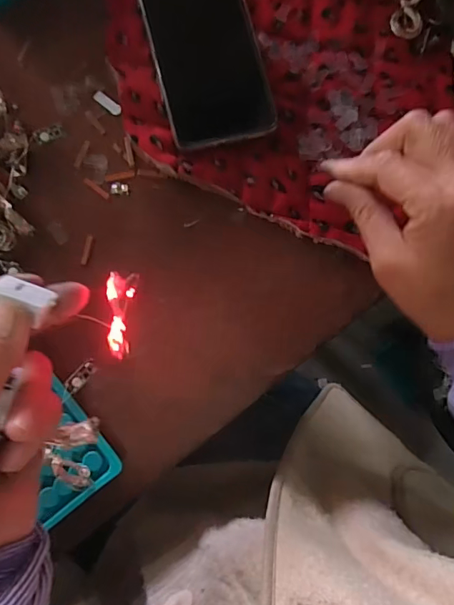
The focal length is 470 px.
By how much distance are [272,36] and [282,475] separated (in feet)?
1.080

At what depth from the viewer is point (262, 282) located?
1.116ft

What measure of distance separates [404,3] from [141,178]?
245 mm

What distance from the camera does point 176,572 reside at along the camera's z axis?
0.320 metres

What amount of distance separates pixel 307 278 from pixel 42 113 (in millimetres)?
233

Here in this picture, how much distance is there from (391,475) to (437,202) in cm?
29.3

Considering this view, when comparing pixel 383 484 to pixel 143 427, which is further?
pixel 383 484

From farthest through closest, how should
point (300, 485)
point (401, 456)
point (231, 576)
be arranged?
point (401, 456) > point (300, 485) > point (231, 576)

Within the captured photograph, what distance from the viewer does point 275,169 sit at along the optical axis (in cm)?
34.3

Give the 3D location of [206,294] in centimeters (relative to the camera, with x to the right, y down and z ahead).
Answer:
(-1.4, -0.5, 34.1)

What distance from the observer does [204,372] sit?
33.1 cm

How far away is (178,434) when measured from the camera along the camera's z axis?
32.2 cm

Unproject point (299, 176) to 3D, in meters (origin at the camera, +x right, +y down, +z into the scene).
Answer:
(0.053, -0.091, 0.345)

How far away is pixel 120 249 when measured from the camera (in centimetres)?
34.1

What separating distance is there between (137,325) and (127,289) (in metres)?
0.087

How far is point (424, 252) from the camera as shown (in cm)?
25.4

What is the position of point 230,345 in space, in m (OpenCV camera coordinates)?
(0.003, 0.031, 0.335)

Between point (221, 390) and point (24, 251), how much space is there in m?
0.170

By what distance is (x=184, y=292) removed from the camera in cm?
34.1

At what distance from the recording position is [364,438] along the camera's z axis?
480mm

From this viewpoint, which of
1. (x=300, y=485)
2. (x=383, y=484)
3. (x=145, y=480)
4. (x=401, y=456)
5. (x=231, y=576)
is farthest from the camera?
(x=401, y=456)

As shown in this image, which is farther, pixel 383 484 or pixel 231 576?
pixel 383 484
